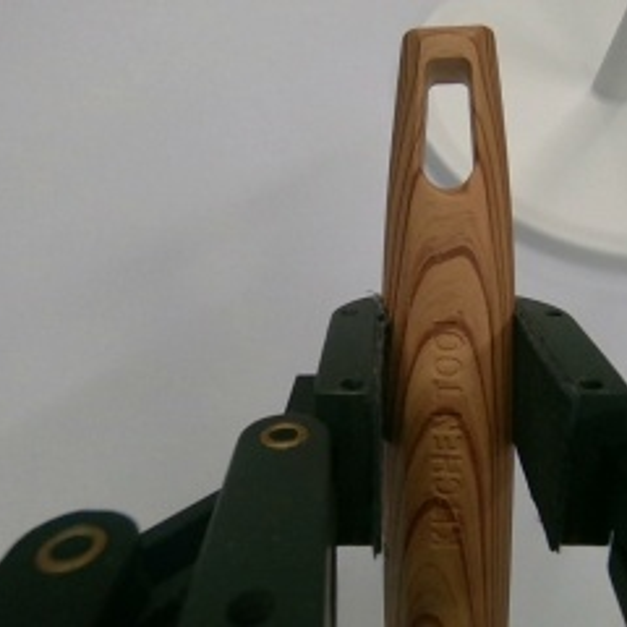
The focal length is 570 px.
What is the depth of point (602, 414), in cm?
7.3
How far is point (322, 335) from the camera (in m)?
0.219
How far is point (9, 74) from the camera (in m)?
0.281
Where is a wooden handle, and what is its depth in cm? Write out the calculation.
Pixel: (448, 325)
Edge pixels: (390, 326), (513, 326)
Size in the image = 513 - 390 = 123 px
Physical size: about 2.1 cm
Distance = focal length * physical size / size in the image = 570 * 2.1 / 123 = 9.7 cm
